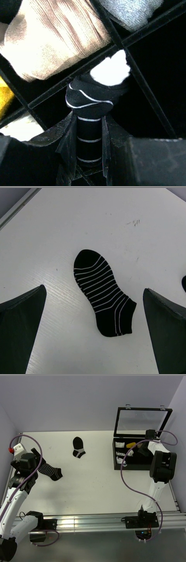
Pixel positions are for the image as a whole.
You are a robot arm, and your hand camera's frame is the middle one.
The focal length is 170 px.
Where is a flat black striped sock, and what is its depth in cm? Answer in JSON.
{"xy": [104, 296], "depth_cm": 37.5}
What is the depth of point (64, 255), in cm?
38.5
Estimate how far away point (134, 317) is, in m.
0.381
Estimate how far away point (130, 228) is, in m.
0.442
